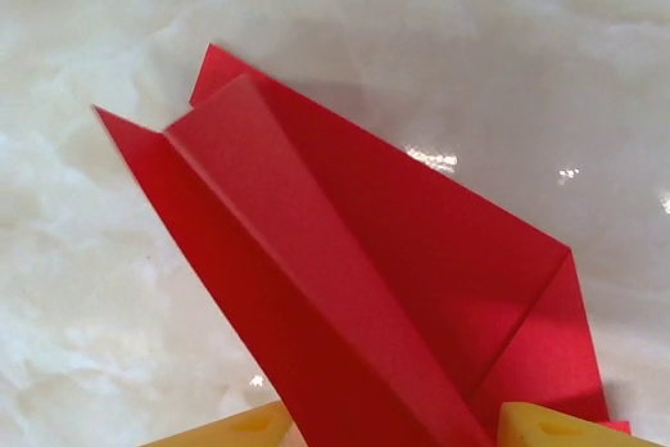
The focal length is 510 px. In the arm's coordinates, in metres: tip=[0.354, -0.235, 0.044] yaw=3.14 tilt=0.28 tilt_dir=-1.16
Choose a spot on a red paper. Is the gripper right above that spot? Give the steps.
Red paper: at (401, 307)
Where the gripper would land: (417, 374)
Error right in the picture ≈ -0.004 m
Error up in the picture ≈ 0.015 m
Picture right, in the arm's axes = (cos(yaw), sin(yaw)) = (cos(3.14), sin(3.14)) = (-1.000, 0.002)
Picture up, in the arm's axes = (-sin(yaw), cos(yaw)) = (-0.002, -1.000)
Move = error right * picture right + error up * picture up = -0.004 * (-1.000, 0.002) + 0.015 * (-0.002, -1.000) = (0.004, -0.015) m
Goal = tip + move = (0.354, -0.235) + (0.004, -0.015) = (0.358, -0.250) m
Distance to move = sqrt(0.004^2 + (-0.015)^2) = 0.016 m
Lined up (within 0.02 m)? 0.016 < 0.02, so yes
